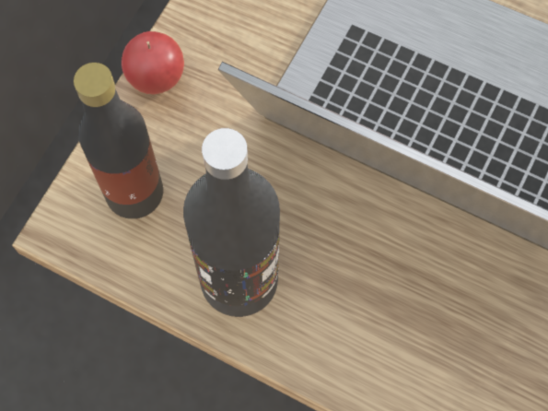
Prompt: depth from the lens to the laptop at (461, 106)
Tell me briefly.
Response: Estimated at 37.1 inches.

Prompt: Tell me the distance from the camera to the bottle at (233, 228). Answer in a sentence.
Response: The bottle at (233, 228) sits about 26.7 inches away.

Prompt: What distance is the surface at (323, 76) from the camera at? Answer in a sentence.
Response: It's 37.6 inches away.

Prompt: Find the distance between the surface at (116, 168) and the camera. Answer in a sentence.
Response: The depth is 31.2 inches.

